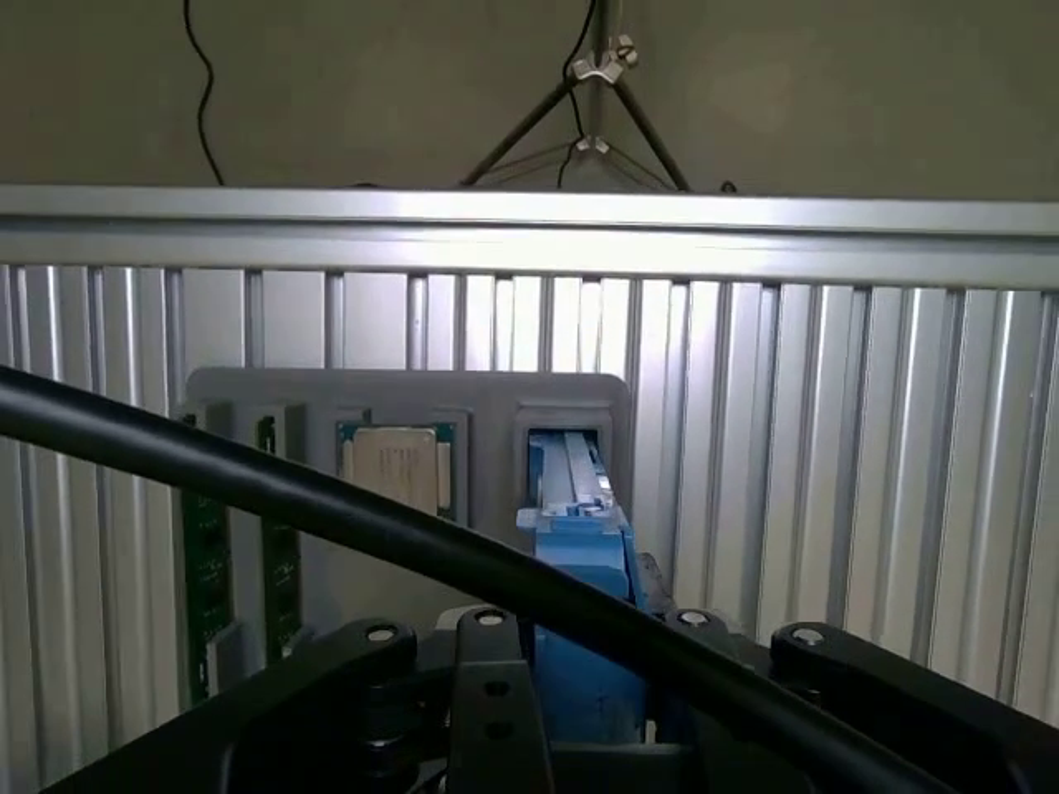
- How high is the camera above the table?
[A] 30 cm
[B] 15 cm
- [A]
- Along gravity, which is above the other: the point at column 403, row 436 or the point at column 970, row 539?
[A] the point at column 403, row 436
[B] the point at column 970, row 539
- [A]
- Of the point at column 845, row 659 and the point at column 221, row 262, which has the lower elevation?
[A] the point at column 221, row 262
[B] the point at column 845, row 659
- [A]
